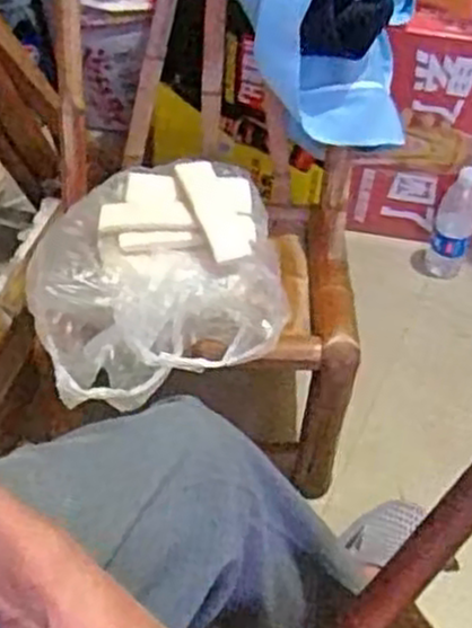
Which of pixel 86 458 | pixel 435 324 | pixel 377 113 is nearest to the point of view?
pixel 86 458

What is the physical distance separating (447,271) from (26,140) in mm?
702

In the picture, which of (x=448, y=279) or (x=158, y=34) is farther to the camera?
(x=448, y=279)

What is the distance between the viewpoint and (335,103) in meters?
0.985

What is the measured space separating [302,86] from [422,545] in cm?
56.3

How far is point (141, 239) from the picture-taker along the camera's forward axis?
93.3 cm

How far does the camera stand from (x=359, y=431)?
123.4cm

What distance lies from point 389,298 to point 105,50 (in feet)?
2.099

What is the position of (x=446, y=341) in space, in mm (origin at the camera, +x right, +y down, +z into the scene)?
(328, 42, 1319)

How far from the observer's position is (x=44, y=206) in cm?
125.7

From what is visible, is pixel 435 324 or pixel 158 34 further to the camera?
pixel 435 324

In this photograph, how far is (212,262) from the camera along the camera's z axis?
36.17 inches

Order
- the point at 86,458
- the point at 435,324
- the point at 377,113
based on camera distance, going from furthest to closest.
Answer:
1. the point at 435,324
2. the point at 377,113
3. the point at 86,458

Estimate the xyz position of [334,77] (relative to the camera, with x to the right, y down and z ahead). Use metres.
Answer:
(0.115, -0.275, 0.970)

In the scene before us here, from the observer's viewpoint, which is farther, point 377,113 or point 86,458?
point 377,113

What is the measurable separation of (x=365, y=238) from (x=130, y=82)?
49.5cm

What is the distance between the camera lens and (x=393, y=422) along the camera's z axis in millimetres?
1233

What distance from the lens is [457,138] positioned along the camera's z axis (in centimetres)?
127.6

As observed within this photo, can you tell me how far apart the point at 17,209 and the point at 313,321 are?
648 millimetres

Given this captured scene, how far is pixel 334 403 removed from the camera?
1010mm

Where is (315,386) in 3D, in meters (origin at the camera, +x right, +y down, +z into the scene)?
(0.094, 0.084, 1.008)

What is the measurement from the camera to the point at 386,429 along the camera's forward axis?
1226 mm

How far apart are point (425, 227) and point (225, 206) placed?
1.790 feet
